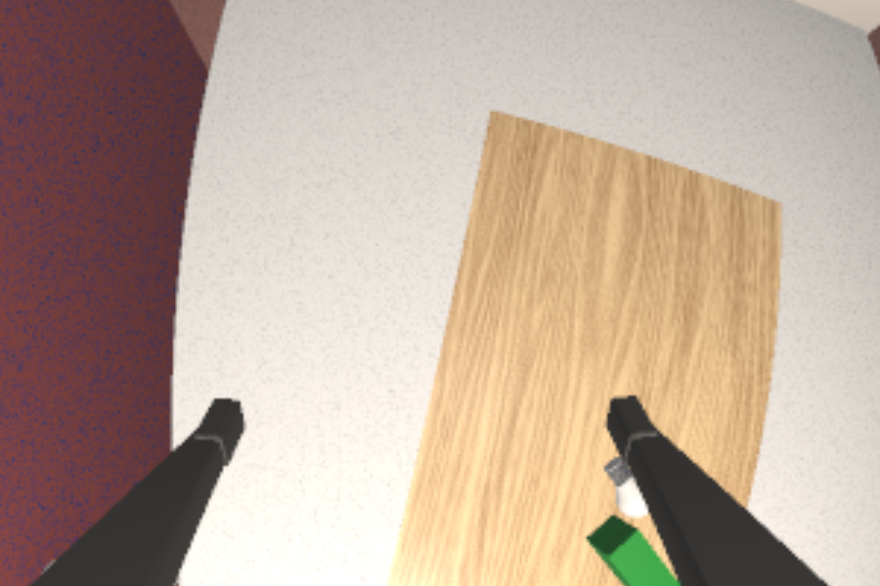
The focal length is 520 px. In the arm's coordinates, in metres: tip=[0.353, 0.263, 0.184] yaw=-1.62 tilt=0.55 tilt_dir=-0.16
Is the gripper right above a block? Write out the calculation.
Block: at (635, 564)
Where the gripper would land: (401, 384)
Error right in the picture ~ 0.170 m
Error up in the picture ~ -0.143 m
Picture right, in the arm's axes = (cos(yaw), sin(yaw)) = (cos(-1.62), sin(-1.62)) = (-0.049, -0.999)
Picture up, in the arm's axes = (-sin(yaw), cos(yaw)) = (0.999, -0.049)
Move = error right * picture right + error up * picture up = 0.170 * (-0.049, -0.999) + (-0.143) * (0.999, -0.049) = (-0.151, -0.163) m
Target = tip + move = (0.353, 0.263) + (-0.151, -0.163) = (0.202, 0.100) m
Distance to move = sqrt((-0.151)**2 + (-0.163)**2) = 0.222 m
Lined up (within 0.02 m)? 0.222 >= 0.02, so no
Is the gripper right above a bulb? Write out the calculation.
Bulb: at (626, 487)
Where the gripper would land: (401, 384)
Error right in the picture ~ 0.169 m
Error up in the picture ~ -0.086 m
Picture right, in the arm's axes = (cos(yaw), sin(yaw)) = (cos(-1.62), sin(-1.62)) = (-0.049, -0.999)
Picture up, in the arm's axes = (-sin(yaw), cos(yaw)) = (0.999, -0.049)
Move = error right * picture right + error up * picture up = 0.169 * (-0.049, -0.999) + (-0.086) * (0.999, -0.049) = (-0.094, -0.165) m
Target = tip + move = (0.353, 0.263) + (-0.094, -0.165) = (0.259, 0.098) m
Distance to move = sqrt((-0.094)**2 + (-0.165)**2) = 0.190 m
Lined up (within 0.02 m)? 0.190 >= 0.02, so no
